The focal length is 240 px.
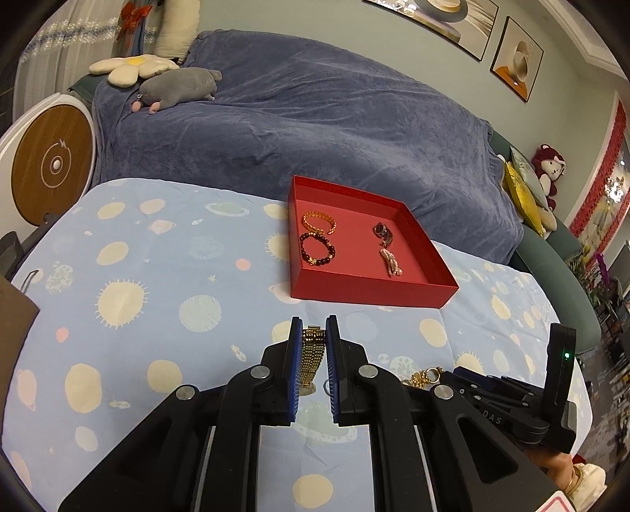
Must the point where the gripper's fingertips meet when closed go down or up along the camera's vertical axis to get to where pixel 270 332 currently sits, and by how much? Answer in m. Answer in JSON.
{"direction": "down", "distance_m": 0.035}

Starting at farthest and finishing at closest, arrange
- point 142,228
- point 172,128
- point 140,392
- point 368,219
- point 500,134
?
1. point 500,134
2. point 172,128
3. point 368,219
4. point 142,228
5. point 140,392

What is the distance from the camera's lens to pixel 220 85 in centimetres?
99.2

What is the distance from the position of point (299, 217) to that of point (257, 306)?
0.200 meters

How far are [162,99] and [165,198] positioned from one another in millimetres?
764

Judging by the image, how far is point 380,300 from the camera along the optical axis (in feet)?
1.008

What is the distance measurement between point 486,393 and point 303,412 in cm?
17.0

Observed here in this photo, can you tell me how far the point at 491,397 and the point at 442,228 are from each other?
93.4cm

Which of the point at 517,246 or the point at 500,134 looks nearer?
the point at 517,246

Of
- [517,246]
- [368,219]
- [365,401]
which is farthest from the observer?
[517,246]

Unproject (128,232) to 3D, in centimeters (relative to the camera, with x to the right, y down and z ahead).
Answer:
(-26.7, -4.6, 27.1)

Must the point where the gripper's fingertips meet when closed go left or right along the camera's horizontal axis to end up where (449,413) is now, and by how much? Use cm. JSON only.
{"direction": "right", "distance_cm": 3.8}

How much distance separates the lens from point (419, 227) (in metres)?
0.425

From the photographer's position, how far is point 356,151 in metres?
0.849

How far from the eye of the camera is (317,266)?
13.19 inches

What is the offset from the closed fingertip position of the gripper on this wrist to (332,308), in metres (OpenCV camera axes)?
(0.020, 0.017, 0.159)

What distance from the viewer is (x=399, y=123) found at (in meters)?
1.082

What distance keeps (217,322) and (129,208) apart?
0.869ft

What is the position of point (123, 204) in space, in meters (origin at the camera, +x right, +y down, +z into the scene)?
(-0.326, -0.102, 0.307)

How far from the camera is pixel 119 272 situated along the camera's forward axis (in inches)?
8.81

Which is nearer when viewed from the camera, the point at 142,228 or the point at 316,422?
the point at 316,422

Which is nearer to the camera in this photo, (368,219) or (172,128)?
(368,219)

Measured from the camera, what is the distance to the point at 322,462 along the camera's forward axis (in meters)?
0.158

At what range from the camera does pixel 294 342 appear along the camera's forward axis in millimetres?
93

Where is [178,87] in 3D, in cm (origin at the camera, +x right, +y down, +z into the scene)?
(-58.9, -75.7, 71.0)

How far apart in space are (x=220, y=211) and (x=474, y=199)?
1124mm

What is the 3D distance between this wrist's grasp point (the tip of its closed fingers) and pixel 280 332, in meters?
0.127
